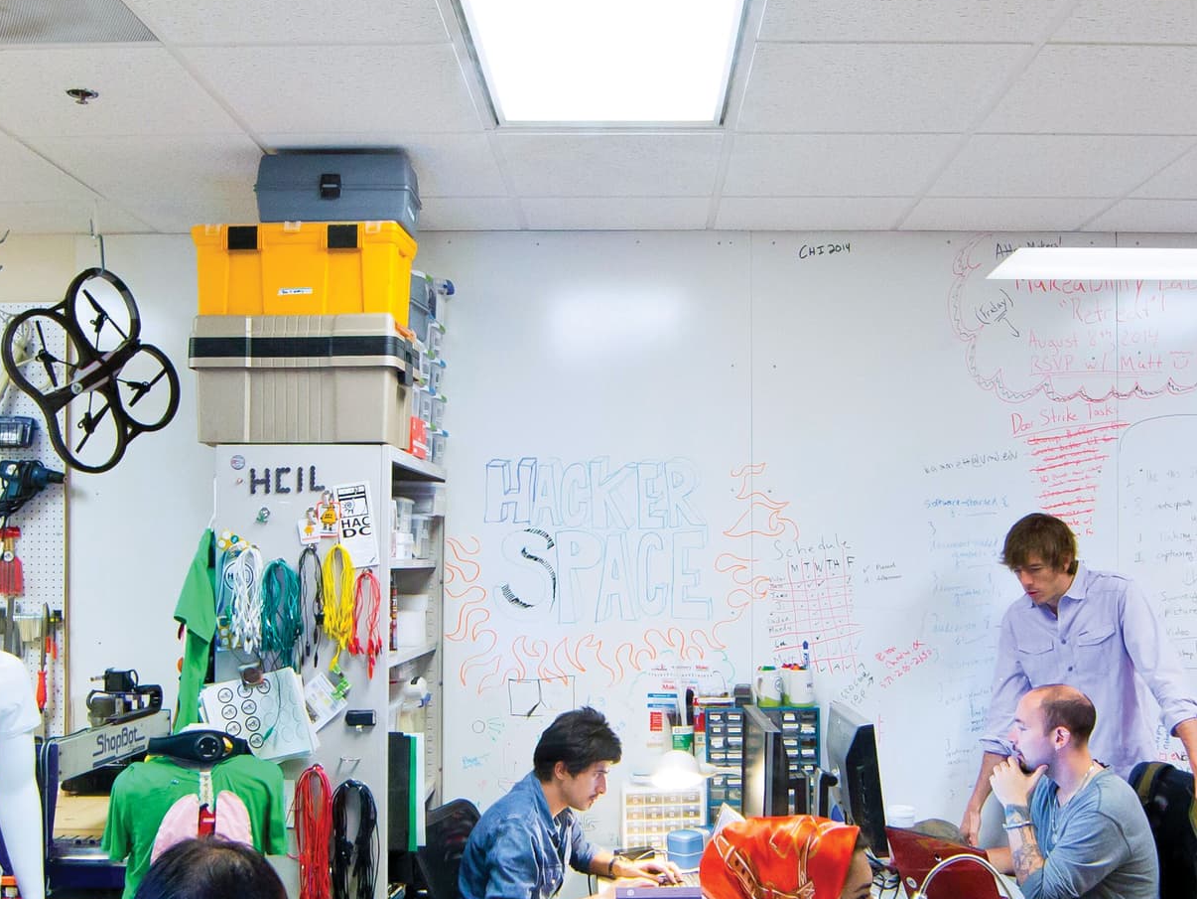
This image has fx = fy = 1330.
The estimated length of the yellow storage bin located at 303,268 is 0.57 metres.
